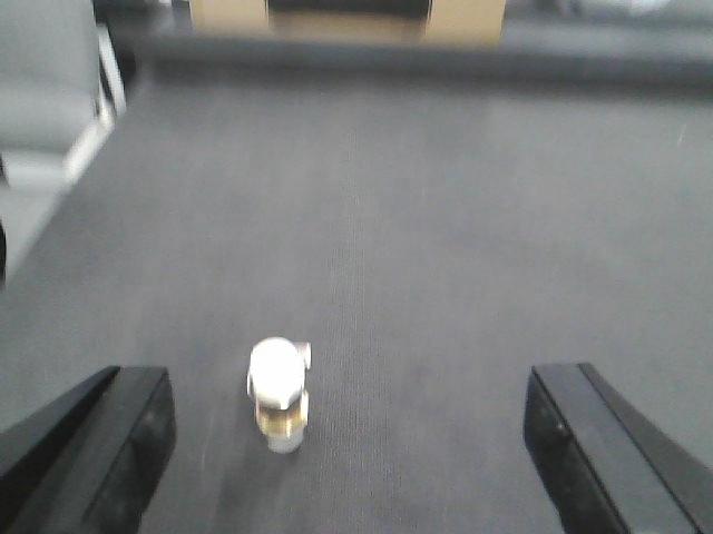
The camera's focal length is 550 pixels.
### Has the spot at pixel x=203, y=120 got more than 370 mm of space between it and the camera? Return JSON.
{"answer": true}

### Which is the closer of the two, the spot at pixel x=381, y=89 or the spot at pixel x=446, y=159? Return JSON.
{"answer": "spot at pixel x=446, y=159"}

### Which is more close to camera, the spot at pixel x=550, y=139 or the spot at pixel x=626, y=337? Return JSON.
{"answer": "spot at pixel x=626, y=337"}

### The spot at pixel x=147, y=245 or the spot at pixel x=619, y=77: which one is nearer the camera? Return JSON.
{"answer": "spot at pixel x=147, y=245"}

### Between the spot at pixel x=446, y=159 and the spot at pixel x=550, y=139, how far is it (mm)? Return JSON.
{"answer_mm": 156}

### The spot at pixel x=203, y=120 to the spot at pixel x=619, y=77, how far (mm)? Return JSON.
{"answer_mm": 620}

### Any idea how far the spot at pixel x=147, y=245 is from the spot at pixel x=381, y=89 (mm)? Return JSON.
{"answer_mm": 423}

